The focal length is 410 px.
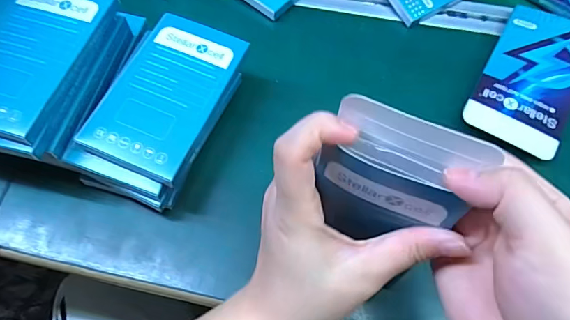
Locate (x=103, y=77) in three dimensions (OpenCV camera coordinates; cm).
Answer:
(-14.7, -6.7, 32.5)

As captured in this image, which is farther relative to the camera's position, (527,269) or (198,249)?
(198,249)

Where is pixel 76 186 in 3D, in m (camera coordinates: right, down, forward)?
(-0.165, 0.021, 0.319)

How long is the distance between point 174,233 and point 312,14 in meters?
0.257

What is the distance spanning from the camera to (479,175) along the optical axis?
0.185 m

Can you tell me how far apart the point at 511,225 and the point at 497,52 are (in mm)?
261

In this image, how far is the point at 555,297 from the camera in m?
0.165

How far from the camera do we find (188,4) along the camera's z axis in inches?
17.10

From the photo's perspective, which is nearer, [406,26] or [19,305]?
[406,26]

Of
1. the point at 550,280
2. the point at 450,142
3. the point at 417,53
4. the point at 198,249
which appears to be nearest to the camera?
the point at 550,280

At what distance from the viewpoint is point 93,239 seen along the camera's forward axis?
1.004 feet

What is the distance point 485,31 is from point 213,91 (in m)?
0.279

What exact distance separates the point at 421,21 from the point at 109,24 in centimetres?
29.2

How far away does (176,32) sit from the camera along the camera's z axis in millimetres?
327

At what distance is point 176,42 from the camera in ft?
1.062

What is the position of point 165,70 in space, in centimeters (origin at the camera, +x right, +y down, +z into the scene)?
(-9.2, -6.8, 31.1)

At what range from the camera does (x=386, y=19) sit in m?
0.416

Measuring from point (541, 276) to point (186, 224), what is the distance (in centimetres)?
23.3

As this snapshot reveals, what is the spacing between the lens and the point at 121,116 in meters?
0.290

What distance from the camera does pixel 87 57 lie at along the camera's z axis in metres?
0.299

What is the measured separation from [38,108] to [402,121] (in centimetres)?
22.9

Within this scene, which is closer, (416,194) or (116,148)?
(416,194)

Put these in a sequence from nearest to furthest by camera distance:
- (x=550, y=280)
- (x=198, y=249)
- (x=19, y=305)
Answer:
(x=550, y=280), (x=198, y=249), (x=19, y=305)
